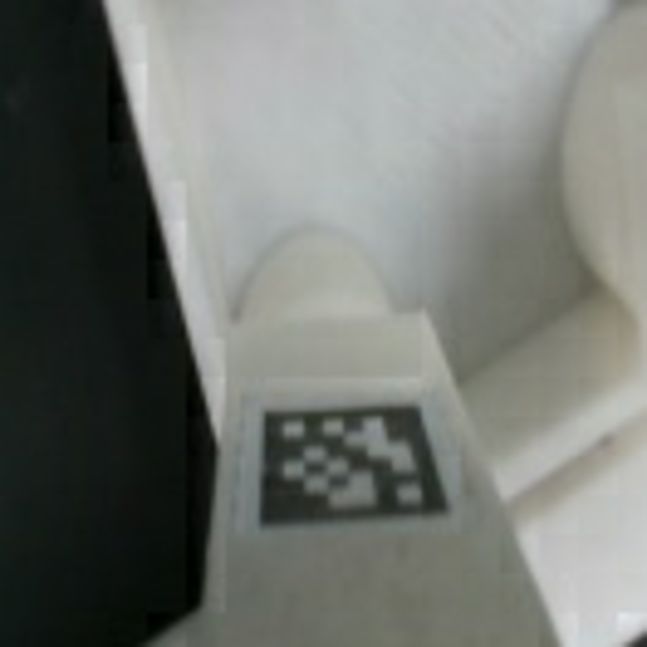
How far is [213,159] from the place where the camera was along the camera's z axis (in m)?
0.148

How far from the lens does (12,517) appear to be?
0.155 metres

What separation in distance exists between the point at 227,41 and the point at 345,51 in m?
0.022

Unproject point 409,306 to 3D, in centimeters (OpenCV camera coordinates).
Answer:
(1.7, -0.2, 15.6)

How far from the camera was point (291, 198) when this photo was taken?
5.93 inches

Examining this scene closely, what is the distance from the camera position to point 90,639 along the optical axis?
16.1cm

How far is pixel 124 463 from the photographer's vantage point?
0.156 metres

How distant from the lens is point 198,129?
14.7 cm

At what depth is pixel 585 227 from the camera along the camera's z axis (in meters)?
0.149

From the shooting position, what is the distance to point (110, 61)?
0.143m

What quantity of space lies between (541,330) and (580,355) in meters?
0.013

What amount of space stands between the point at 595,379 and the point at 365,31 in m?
0.055

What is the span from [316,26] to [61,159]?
50mm

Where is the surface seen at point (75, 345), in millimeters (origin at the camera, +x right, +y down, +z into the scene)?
(-48, 2, 151)

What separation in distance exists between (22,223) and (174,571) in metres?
0.049

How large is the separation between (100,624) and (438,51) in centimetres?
9.5

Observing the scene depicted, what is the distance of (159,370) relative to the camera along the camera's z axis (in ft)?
0.503

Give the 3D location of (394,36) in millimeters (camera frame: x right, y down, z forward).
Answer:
(13, -30, 148)
